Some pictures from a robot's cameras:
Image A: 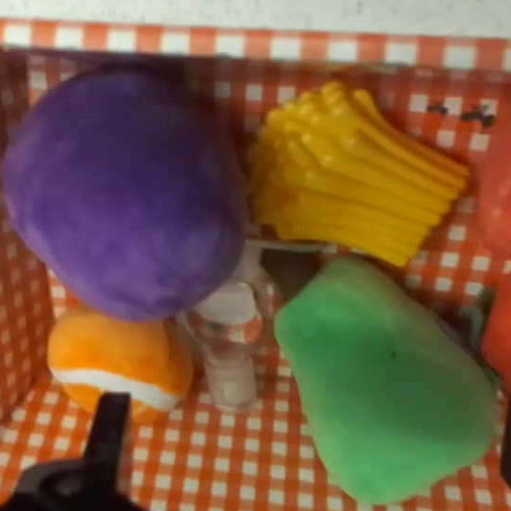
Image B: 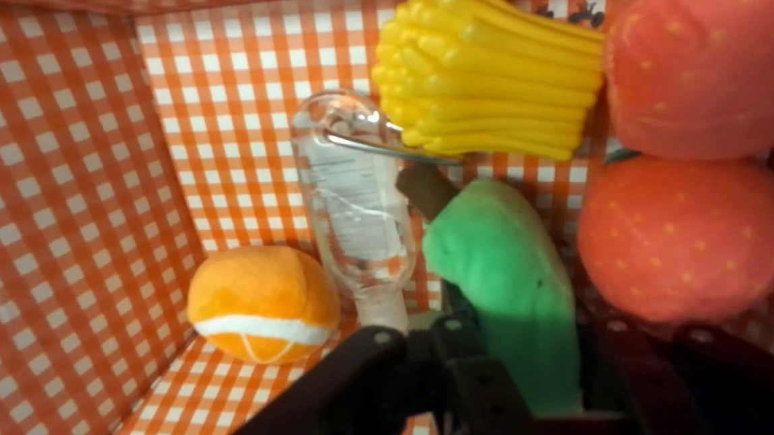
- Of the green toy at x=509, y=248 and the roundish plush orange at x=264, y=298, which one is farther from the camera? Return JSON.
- {"result": "roundish plush orange"}
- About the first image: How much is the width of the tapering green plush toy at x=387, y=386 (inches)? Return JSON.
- {"result_in": 3.1}
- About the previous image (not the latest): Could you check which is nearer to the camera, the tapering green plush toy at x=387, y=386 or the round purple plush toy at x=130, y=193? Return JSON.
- {"result": "round purple plush toy"}
